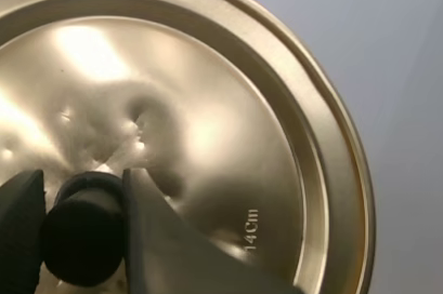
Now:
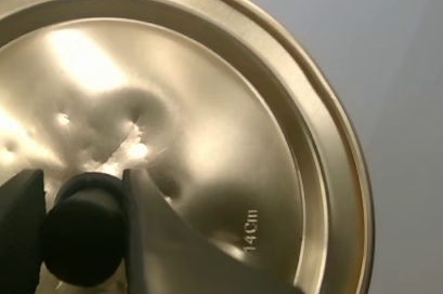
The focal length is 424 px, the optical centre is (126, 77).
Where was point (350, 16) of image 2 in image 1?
[354, 50]
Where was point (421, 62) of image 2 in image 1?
[425, 93]
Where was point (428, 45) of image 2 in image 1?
[430, 78]
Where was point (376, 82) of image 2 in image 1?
[381, 112]
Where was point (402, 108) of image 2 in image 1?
[407, 137]
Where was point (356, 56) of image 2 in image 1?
[361, 87]
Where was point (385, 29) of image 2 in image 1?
[388, 62]
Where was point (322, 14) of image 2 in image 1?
[327, 48]
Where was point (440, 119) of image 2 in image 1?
out of view
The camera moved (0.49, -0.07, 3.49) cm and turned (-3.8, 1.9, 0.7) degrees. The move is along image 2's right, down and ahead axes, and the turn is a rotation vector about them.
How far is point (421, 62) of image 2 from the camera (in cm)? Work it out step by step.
Match in image 1: (425, 93)
Lens distortion: small
Without the rotation = (425, 93) rotated by (3.8, -1.9, -0.7) degrees = (404, 61)
Disparity in x = 404 - 421 = -17 px
Pixels from centre = 404 - 126 = 278 px
Depth = (focal length · move right - pixels from centre · move ahead) / disparity = (424 · 0.49 - 278 · 3.49) / (-17) = (207.76 - 970.22) / (-17) = -762.46 / (-17) = 44.9 cm
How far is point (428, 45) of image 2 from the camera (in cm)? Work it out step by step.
Match in image 1: (430, 78)
Lens distortion: too large to triangulate
Estimated depth ≈ 44.4 cm
